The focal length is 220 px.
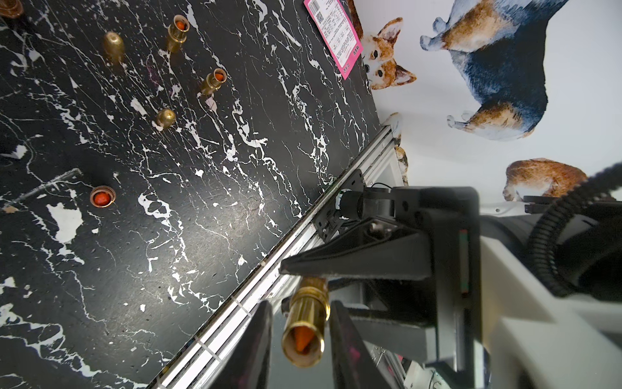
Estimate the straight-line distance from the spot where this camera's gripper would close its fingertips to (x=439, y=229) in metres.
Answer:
0.08

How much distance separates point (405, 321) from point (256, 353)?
85mm

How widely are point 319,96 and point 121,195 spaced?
383 millimetres

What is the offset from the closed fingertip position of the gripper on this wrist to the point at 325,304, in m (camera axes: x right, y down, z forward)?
(0.010, 0.001, 0.009)

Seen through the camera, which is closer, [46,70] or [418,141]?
[46,70]

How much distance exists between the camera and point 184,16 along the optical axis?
30.1 cm

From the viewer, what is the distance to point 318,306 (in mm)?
100

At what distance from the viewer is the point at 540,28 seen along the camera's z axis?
1.264ft

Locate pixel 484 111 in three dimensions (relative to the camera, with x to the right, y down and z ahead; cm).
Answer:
(42.0, -16.9, 50.4)

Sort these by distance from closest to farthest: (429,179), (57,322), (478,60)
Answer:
(57,322) → (478,60) → (429,179)

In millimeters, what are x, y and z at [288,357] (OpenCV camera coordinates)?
(-6, 63, 87)

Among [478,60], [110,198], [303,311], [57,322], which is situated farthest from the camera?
[478,60]

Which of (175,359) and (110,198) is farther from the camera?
(175,359)

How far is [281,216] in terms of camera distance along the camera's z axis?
16.72 inches

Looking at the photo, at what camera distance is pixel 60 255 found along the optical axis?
236mm

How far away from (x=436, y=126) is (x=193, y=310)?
67.5 centimetres

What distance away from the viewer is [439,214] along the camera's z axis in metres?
0.11

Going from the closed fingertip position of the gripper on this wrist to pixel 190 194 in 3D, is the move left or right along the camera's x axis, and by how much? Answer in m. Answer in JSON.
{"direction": "left", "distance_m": 0.166}

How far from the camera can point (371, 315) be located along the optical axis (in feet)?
0.39

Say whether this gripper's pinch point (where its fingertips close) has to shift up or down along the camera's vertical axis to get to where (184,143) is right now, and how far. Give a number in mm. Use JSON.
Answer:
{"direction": "up", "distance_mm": 112}

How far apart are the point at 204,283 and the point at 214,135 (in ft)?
0.70

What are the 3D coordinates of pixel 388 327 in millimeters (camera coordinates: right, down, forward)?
(43, 66, 111)

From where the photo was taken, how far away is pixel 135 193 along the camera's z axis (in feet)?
0.91

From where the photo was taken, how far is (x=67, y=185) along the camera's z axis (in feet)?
0.78

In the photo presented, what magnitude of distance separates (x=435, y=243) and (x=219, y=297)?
0.35 m

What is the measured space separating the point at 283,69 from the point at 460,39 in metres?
0.39
